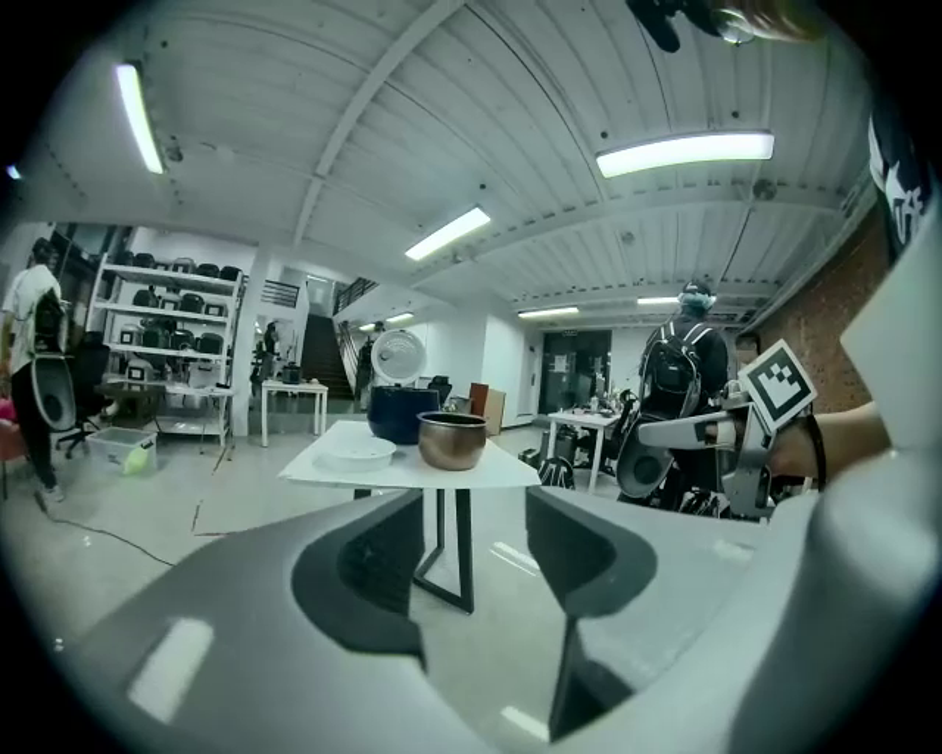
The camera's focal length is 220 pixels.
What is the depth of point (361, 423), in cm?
104.8
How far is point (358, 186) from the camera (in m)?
1.690
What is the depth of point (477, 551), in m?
1.180
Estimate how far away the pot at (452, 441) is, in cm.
63.7
